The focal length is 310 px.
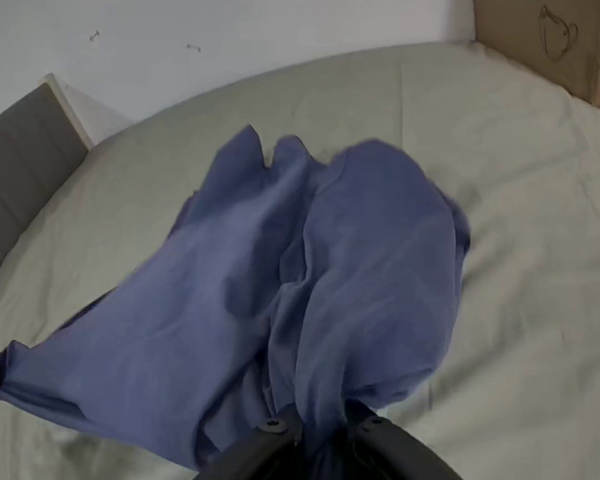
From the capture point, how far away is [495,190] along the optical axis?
11.35 inches

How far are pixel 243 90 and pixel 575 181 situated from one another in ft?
2.701

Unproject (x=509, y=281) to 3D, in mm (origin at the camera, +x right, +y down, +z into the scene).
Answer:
(167, 31, 213)

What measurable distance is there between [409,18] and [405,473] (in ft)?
3.709

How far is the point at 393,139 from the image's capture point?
0.409m

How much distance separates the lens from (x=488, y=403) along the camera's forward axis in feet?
0.516

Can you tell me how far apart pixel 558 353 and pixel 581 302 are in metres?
0.054

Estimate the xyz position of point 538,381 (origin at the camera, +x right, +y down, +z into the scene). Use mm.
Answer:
(158, 92, 153)

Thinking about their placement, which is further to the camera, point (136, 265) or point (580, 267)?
point (136, 265)

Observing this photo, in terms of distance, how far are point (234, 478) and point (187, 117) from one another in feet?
2.956

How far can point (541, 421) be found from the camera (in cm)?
13.4

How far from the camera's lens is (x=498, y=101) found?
0.438 metres

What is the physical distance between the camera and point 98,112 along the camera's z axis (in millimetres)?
1054

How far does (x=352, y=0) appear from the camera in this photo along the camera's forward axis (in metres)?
0.795

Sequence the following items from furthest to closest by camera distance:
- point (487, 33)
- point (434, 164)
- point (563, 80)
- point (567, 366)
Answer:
point (487, 33), point (563, 80), point (434, 164), point (567, 366)

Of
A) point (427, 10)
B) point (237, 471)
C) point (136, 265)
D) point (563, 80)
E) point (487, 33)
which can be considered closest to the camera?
point (237, 471)

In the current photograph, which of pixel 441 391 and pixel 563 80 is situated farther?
pixel 563 80

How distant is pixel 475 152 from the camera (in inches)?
13.60

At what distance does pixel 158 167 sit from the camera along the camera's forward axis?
1.953 ft

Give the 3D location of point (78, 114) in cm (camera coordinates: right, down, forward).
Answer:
(-92.6, -53.9, 104.7)

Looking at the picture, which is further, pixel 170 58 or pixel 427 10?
pixel 170 58

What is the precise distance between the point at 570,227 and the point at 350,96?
1.523 ft

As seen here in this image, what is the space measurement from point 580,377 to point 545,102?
19.72 inches
